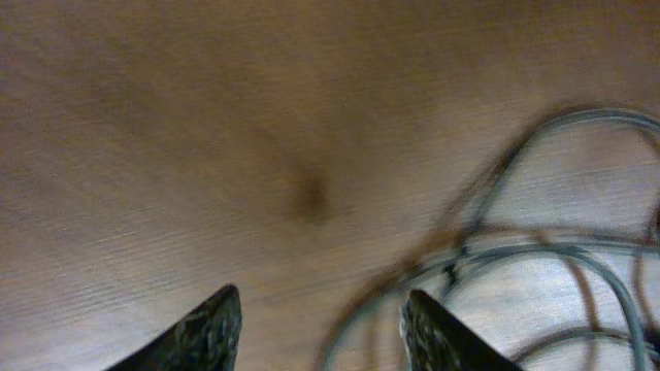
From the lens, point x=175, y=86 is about 4 in away.
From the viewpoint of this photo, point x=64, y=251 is 5 in away.
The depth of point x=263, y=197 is 5 in.
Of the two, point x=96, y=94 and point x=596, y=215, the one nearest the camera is point x=96, y=94.
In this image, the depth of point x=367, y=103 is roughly 5 in.
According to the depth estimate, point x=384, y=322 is 5 in from the camera.
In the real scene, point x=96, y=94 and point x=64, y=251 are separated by 2 in, point to point.
